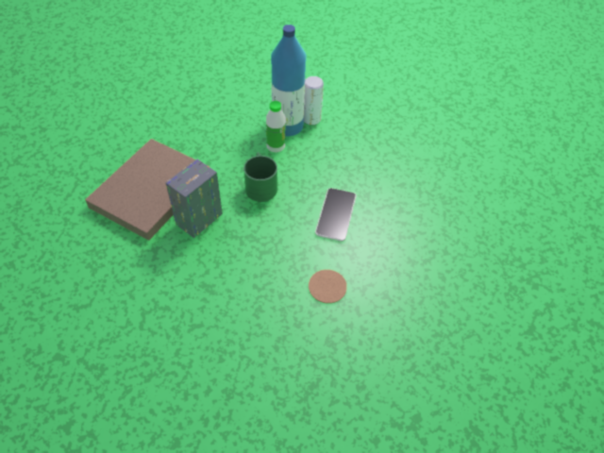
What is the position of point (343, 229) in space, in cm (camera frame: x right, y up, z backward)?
(10.2, -0.8, -135.2)

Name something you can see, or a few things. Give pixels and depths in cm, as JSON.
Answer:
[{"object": "coaster", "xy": [327, 286], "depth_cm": 126.0}, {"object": "bottle", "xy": [276, 127], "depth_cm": 144.2}]

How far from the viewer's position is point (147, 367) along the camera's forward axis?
3.727ft

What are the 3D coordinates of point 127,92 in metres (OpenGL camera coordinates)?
(-0.512, 0.395, -1.642)

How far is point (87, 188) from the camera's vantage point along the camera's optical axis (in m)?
1.416

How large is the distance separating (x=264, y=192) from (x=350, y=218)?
0.727 ft

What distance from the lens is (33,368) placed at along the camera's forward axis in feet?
3.699

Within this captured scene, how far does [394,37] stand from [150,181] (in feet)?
3.176

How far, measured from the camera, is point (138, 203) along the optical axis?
1.350 m

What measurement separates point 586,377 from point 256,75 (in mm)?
1196

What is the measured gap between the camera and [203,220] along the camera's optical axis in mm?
1322

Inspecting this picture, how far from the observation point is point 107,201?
4.429 feet

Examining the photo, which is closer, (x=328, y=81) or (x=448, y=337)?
(x=448, y=337)

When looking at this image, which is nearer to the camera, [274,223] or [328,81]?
[274,223]

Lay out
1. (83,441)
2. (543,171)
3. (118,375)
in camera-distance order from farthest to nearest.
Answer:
(543,171) → (118,375) → (83,441)

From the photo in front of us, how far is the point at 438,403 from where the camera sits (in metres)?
1.110

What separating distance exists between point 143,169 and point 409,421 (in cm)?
86.9

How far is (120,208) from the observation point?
1.339 metres
